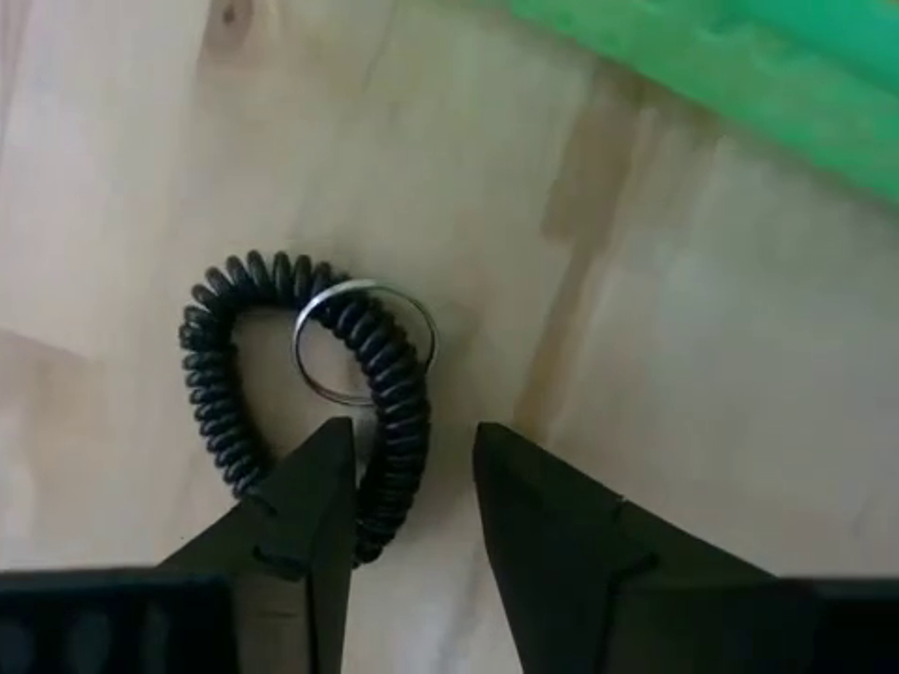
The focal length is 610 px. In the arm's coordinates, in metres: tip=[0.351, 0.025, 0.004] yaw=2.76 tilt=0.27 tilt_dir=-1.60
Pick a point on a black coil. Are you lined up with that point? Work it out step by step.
Black coil: at (397, 459)
Spot straight below the gripper: (425, 449)
Gap right in the image ≈ -0.004 m
Gap up in the image ≈ 0.000 m
Image right, in the arm's axes = (cos(yaw), sin(yaw)) = (cos(2.76), sin(2.76)) = (-0.928, 0.372)
Image up, in the arm's axes = (-sin(yaw), cos(yaw)) = (-0.372, -0.928)
Move = gap right × image right + gap up × image up = -0.004 × (-0.928, 0.372) + 0.000 × (-0.372, -0.928) = (0.004, -0.001) m
Goal = tip + move = (0.351, 0.025) + (0.004, -0.001) = (0.355, 0.024) m
Length of the move = √(0.004² + (-0.001)²) = 0.004 m
Lined up (within 0.02 m)? 0.004 < 0.02, so yes
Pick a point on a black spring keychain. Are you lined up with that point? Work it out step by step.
Black spring keychain: at (308, 392)
Spot straight below the gripper: (425, 449)
Gap right in the image ≈ -0.020 m
Gap up in the image ≈ 0.010 m
Image right, in the arm's axes = (cos(yaw), sin(yaw)) = (cos(2.76), sin(2.76)) = (-0.928, 0.372)
Image up, in the arm's axes = (-sin(yaw), cos(yaw)) = (-0.372, -0.928)
Move = gap right × image right + gap up × image up = -0.020 × (-0.928, 0.372) + 0.010 × (-0.372, -0.928) = (0.015, -0.017) m
Goal = tip + move = (0.351, 0.025) + (0.015, -0.017) = (0.366, 0.008) m
Length of the move = √(0.015² + (-0.017)²) = 0.023 m
Lined up (within 0.02 m)? 0.023 ≥ 0.02, so no
